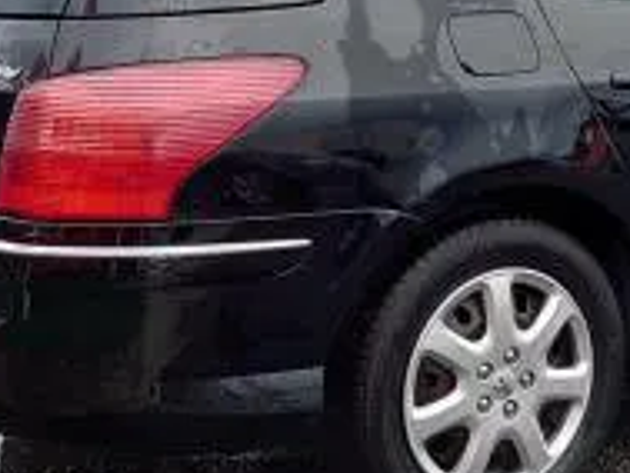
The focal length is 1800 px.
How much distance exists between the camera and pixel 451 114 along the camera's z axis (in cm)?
341

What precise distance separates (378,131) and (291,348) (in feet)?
1.41

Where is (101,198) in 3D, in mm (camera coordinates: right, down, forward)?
(-369, -69, 3212)

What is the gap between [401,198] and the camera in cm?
338

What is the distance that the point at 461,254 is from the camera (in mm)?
3488

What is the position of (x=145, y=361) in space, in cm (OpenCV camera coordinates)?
(-30, 22, 329)

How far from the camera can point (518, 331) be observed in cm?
363

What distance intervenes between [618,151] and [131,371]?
1.06m

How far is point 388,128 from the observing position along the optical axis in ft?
11.0

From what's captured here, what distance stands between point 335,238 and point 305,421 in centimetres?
36

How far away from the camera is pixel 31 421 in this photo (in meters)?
3.38

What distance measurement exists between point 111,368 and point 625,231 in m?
1.10

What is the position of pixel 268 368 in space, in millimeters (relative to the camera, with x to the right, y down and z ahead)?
(-83, 241, 3373)

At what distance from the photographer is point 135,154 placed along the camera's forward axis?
10.5 feet

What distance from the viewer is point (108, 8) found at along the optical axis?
3.29 m

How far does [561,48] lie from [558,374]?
68cm

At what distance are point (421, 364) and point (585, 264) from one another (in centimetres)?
40

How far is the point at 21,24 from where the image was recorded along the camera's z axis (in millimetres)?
3342
